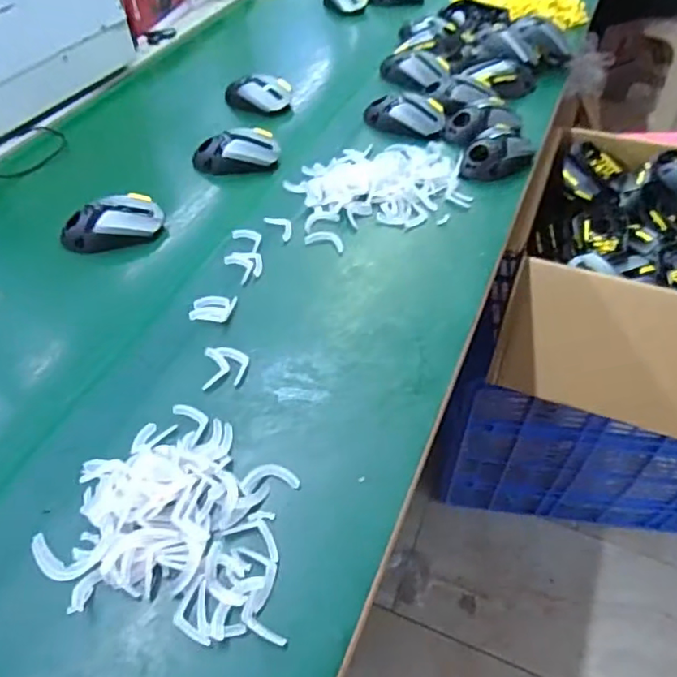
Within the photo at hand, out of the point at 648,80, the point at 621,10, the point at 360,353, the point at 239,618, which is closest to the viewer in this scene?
the point at 239,618

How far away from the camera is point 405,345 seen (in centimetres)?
54.8

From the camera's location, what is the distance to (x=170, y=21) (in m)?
1.104

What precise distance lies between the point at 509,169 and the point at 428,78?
0.840 feet

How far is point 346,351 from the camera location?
21.61 inches

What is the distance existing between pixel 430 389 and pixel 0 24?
2.515ft

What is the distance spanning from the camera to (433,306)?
0.586 m

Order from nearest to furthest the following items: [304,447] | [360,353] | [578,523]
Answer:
[304,447] < [360,353] < [578,523]

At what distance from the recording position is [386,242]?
657mm

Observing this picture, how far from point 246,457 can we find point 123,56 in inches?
31.07

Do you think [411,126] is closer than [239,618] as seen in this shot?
No

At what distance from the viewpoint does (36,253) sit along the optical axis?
770mm

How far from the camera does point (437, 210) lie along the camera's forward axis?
0.686 m

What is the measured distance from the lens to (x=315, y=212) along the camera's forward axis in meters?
0.677

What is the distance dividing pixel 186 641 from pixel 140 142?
2.790ft

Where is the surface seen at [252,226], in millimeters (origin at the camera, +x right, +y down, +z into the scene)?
(-102, -132, 662)

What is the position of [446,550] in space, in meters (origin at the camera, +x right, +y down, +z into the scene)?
(0.212, 0.415, 1.099)

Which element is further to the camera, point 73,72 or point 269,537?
point 73,72

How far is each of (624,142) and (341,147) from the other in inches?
18.79

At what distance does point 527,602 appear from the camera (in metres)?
1.027

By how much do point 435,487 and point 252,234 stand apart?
73.2 cm

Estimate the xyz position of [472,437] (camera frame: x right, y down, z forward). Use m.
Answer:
(0.231, 0.171, 0.965)

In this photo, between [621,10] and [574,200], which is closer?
[574,200]
